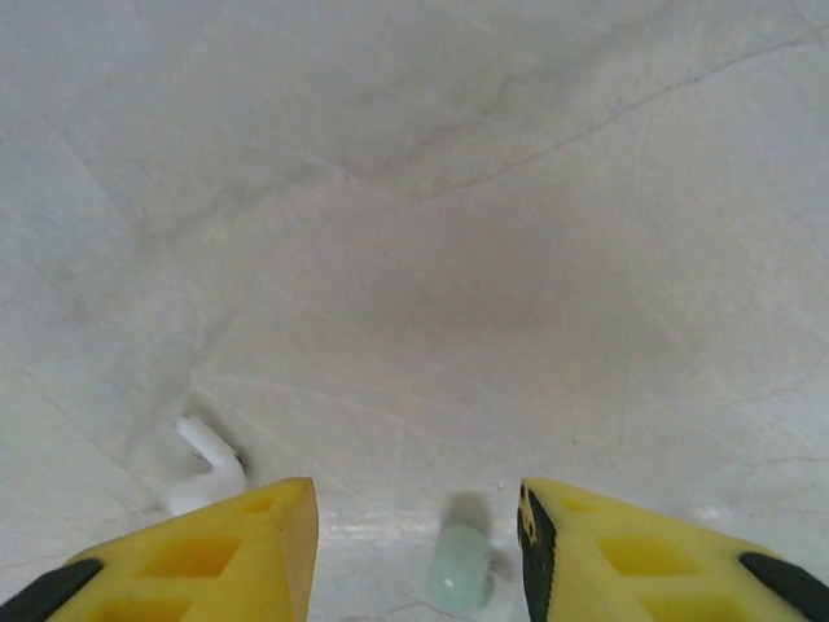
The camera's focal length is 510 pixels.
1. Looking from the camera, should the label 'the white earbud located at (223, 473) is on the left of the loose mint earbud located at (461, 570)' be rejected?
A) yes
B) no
B
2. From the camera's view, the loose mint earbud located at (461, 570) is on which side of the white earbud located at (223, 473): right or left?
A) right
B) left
A
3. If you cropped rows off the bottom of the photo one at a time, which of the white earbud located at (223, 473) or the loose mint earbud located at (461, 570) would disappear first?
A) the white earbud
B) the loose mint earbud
B
